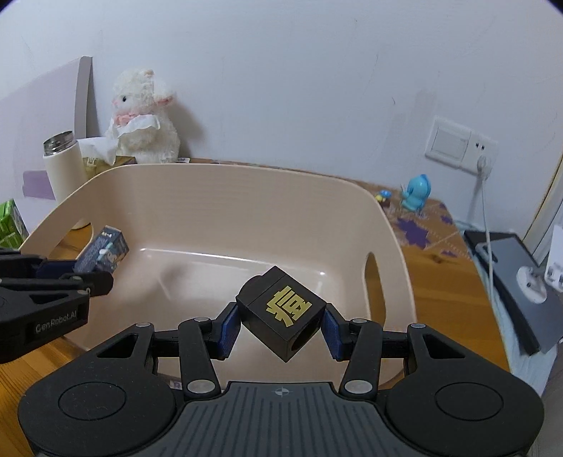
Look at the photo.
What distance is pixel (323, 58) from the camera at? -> 408 mm
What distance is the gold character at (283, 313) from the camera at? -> 118 mm
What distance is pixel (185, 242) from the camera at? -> 313 mm
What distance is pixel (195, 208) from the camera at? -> 285 mm
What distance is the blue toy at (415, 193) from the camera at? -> 440 mm
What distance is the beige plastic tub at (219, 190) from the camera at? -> 272 mm
